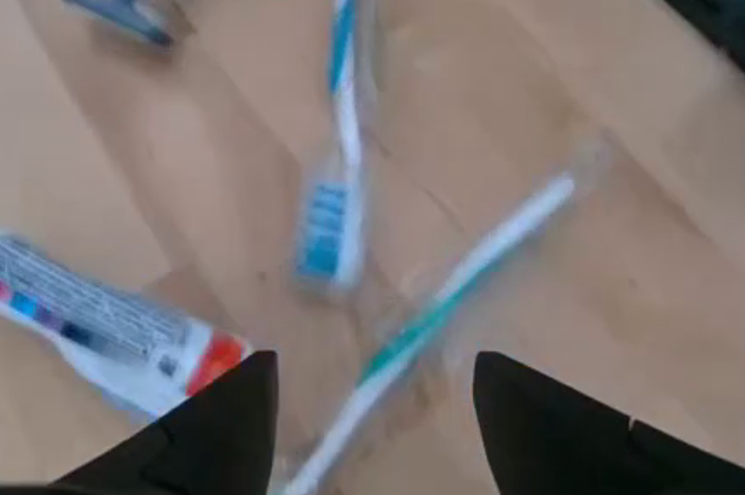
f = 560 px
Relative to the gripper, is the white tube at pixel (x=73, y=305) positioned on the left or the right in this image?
Left
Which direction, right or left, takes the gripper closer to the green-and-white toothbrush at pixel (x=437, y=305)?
Right
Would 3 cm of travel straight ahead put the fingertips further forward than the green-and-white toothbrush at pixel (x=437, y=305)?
No
